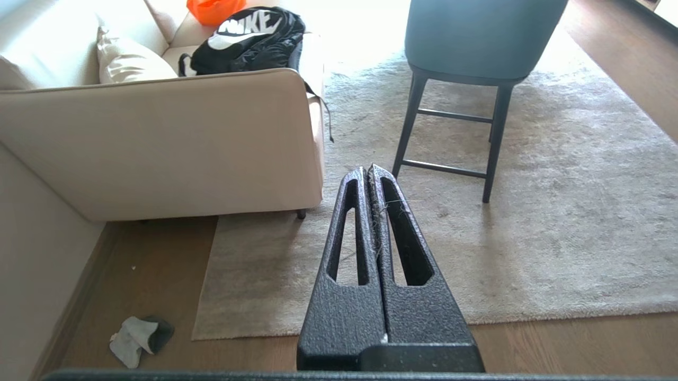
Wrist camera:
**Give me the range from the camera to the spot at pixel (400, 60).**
6.6 ft

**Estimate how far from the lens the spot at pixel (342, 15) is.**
7.9 ft

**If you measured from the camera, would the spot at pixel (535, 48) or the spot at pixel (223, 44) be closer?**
the spot at pixel (535, 48)

